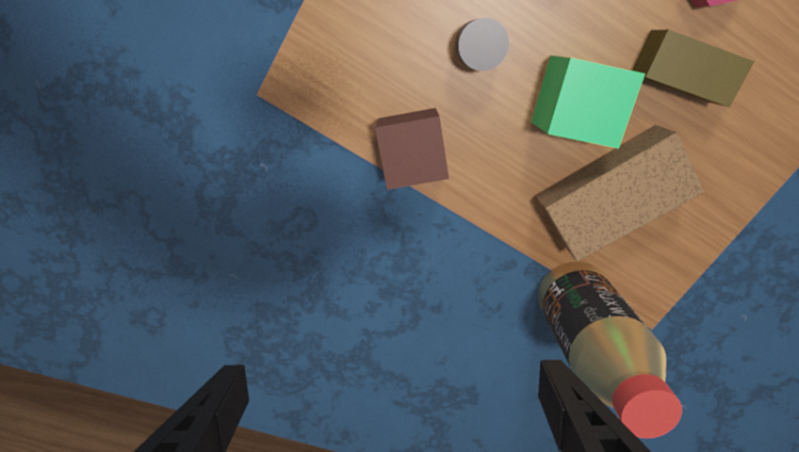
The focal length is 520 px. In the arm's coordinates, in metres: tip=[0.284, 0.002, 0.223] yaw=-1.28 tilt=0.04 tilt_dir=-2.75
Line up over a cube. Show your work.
Cube: at (412, 148)
Where the gripper would land: (400, 166)
Error right in the picture ≈ 0.007 m
Error up in the picture ≈ 0.010 m
Picture right, in the arm's axes = (cos(yaw), sin(yaw)) = (cos(-1.28), sin(-1.28)) = (0.287, -0.958)
Picture up, in the arm's axes = (-sin(yaw), cos(yaw)) = (0.958, 0.287)
Move = error right × picture right + error up × picture up = 0.007 × (0.287, -0.958) + 0.010 × (0.958, 0.287) = (0.012, -0.004) m
Target = tip + move = (0.284, 0.002) + (0.012, -0.004) = (0.296, -0.002) m
Length of the move = √(0.012² + (-0.004)²) = 0.013 m
Lined up before the move (within 0.02 m)? 0.013 < 0.02, so yes
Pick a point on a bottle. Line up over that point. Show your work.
Bottle: at (610, 347)
Where the gripper would land: (400, 166)
Error right in the picture ≈ 0.115 m
Error up in the picture ≈ -0.091 m
Picture right, in the arm's axes = (cos(yaw), sin(yaw)) = (cos(-1.28), sin(-1.28)) = (0.287, -0.958)
Picture up, in the arm's axes = (-sin(yaw), cos(yaw)) = (0.958, 0.287)
Move = error right × picture right + error up × picture up = 0.115 × (0.287, -0.958) + (-0.091) × (0.958, 0.287) = (-0.054, -0.136) m
Target = tip + move = (0.284, 0.002) + (-0.054, -0.136) = (0.230, -0.134) m
Length of the move = √((-0.054)² + (-0.136)²) = 0.146 m
Lined up before the move (within 0.02 m)? 0.146 ≥ 0.02, so no
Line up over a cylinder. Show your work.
Cylinder: at (481, 43)
Where the gripper would land: (400, 166)
Error right in the picture ≈ 0.049 m
Error up in the picture ≈ 0.069 m
Picture right, in the arm's axes = (cos(yaw), sin(yaw)) = (cos(-1.28), sin(-1.28)) = (0.287, -0.958)
Picture up, in the arm's axes = (-sin(yaw), cos(yaw)) = (0.958, 0.287)
Move = error right × picture right + error up × picture up = 0.049 × (0.287, -0.958) + 0.069 × (0.958, 0.287) = (0.080, -0.027) m
Target = tip + move = (0.284, 0.002) + (0.080, -0.027) = (0.364, -0.025) m
Length of the move = √(0.080² + (-0.027)²) = 0.084 m
Lined up before the move (within 0.02 m)? 0.084 ≥ 0.02, so no
